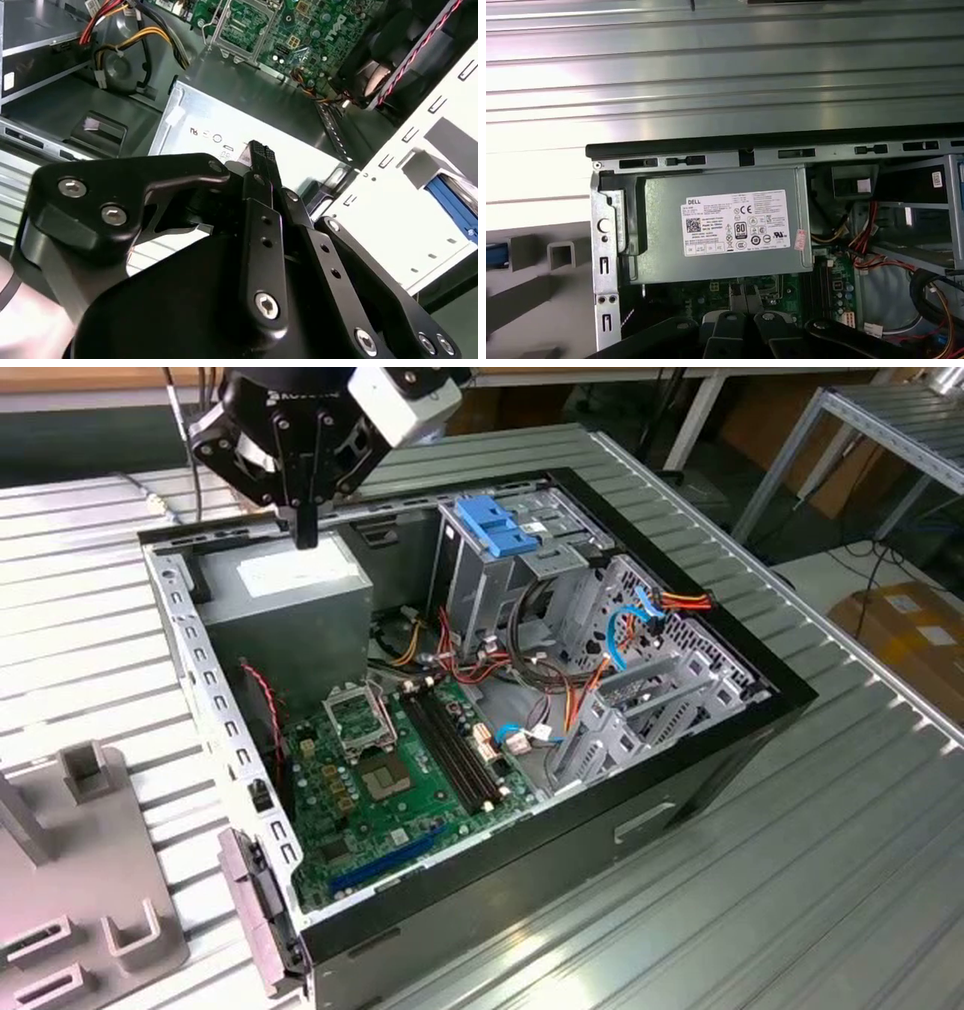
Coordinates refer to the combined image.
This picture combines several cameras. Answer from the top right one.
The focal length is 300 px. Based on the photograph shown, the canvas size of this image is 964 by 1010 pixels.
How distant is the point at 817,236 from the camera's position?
1.161 feet

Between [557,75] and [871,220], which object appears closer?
[871,220]

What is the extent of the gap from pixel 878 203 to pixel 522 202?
1.402 ft

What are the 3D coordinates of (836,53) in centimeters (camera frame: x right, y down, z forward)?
(14.7, -17.1, 39.0)

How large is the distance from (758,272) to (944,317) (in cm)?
24.0

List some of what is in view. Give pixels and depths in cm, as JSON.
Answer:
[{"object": "labelled power supply", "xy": [725, 224], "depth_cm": 21.6}]

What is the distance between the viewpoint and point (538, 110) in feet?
1.24

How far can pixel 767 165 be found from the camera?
21.2cm

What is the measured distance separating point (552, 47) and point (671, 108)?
0.17 meters

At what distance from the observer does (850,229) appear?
0.36 m

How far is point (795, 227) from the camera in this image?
0.22m

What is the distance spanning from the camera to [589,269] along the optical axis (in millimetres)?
362

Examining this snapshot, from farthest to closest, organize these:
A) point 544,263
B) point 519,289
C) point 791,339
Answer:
point 544,263, point 519,289, point 791,339

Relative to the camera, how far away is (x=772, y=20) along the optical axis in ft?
1.28

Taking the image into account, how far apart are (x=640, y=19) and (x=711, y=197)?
0.30 m

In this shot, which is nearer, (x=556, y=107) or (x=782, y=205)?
(x=782, y=205)

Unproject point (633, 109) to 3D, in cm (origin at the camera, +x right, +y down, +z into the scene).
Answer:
(-11.8, -9.5, 37.9)

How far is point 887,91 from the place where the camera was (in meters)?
0.39
